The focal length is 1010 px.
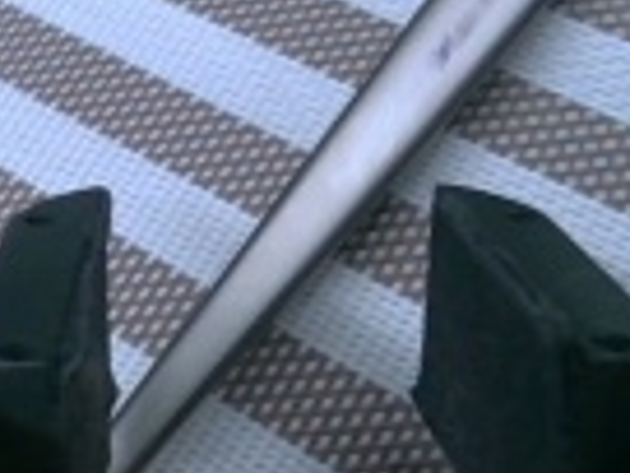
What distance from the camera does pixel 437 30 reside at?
131 mm

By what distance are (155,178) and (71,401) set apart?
0.216ft

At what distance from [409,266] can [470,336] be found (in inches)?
1.56

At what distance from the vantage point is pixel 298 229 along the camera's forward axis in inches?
4.97

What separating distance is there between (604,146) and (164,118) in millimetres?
58

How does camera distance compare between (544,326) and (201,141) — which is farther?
(201,141)

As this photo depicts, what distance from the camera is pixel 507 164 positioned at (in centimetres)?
13.3

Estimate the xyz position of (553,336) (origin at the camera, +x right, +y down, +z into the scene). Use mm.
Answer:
(17, 7, 75)

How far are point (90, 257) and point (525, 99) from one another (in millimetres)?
71

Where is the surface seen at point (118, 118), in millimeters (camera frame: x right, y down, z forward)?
(-28, -17, 139)

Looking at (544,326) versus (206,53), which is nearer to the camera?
(544,326)

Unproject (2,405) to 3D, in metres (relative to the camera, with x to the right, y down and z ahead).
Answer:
(-0.022, 0.012, 0.068)

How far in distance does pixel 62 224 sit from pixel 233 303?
0.130ft

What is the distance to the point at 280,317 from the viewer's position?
0.128 meters

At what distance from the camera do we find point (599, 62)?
0.137 metres

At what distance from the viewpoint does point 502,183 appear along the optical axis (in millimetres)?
132

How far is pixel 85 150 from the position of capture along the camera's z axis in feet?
0.452

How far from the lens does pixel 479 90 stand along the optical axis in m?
0.137

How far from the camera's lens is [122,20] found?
145mm
